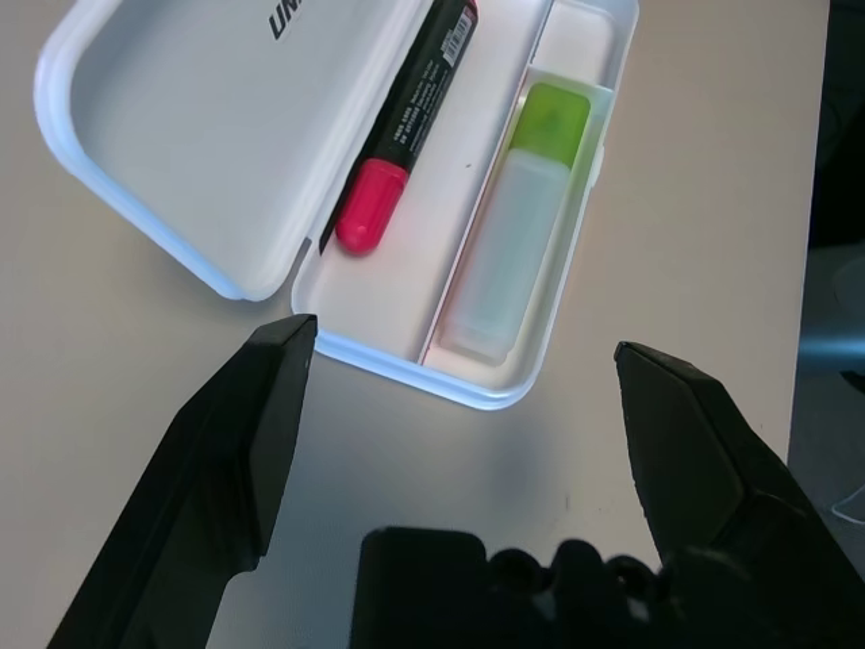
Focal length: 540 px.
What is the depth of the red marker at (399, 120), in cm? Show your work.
Real size ≈ 1.9 cm
Edges: (381, 113), (428, 133)
Size in the image = √((428 − 381)² + (133 − 113)²) = 51 px
Distance = focal length × real size / size in the image = 540 × 1.9 / 51 = 20.1 cm
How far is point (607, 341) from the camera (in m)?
0.188
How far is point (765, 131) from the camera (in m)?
0.220
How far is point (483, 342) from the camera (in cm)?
18.2
